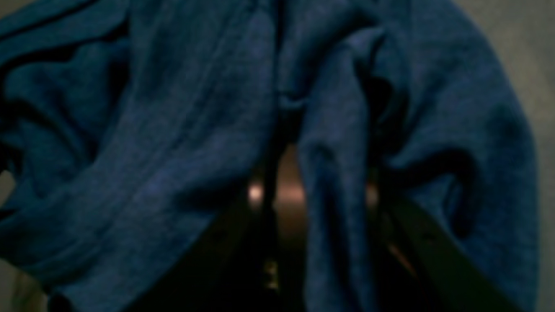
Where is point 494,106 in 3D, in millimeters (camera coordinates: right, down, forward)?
(55, -13, 97)

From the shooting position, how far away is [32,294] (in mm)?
385

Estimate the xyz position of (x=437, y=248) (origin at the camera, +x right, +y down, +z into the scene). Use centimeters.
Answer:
(3.0, 1.8, 7.1)

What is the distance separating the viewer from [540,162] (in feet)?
0.313

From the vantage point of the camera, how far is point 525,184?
0.092 metres

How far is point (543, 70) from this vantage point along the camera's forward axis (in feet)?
0.325

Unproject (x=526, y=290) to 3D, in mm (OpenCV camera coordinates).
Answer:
(63, 34, 90)

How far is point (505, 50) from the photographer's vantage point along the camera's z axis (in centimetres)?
10.2

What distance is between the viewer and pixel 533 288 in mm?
90

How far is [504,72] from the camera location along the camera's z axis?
0.100 m

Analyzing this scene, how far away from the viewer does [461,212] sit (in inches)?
3.87

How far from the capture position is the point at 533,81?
0.099 meters
